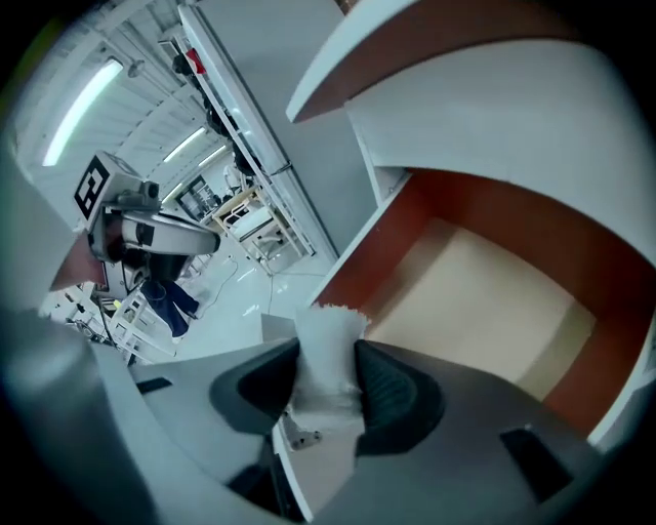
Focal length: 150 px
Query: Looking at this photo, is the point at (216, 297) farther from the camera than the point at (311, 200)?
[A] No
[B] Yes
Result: [B]
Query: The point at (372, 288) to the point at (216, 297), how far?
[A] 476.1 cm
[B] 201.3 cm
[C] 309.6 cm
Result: [B]
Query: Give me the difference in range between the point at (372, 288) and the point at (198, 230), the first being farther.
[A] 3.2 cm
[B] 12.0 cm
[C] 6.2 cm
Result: [B]
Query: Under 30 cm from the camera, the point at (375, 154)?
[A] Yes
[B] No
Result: [A]
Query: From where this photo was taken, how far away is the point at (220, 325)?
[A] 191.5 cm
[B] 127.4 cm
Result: [B]
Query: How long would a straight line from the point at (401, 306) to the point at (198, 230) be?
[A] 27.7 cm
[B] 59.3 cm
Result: [A]
